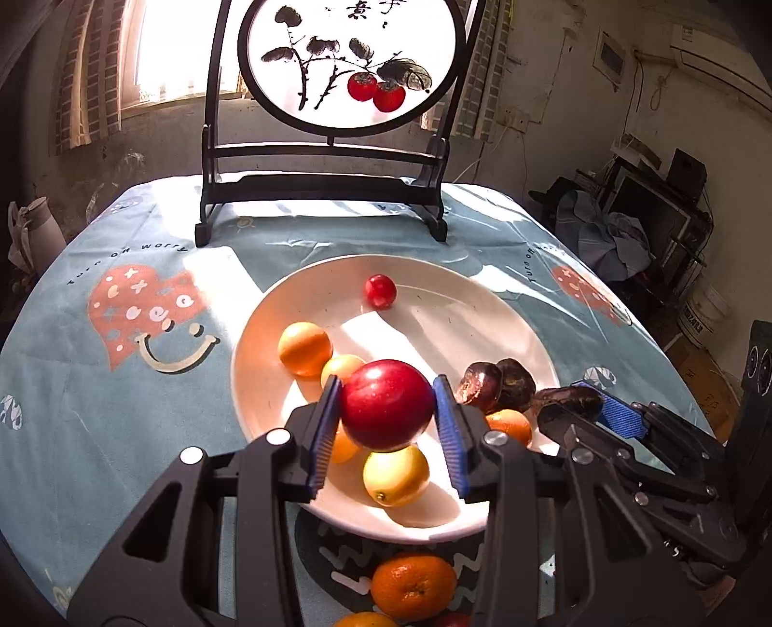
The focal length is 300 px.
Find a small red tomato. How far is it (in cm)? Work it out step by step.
Position in the image: (380, 291)
Endpoints: (379, 274), (379, 310)
Size in the image = 310 − 274 = 36 px
Actual size ≈ 3.4 cm
Depth = focal length × actual size / size in the image = 300 × 3.4 / 36 = 28.3 cm
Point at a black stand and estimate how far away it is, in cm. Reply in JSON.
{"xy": [348, 68], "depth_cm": 29.7}
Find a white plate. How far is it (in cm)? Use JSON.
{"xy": [497, 309], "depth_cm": 28.8}
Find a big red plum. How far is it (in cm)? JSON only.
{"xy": [386, 403], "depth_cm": 10.3}
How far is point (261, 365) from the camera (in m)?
0.195
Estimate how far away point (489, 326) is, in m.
0.288
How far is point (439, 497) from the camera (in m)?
0.160
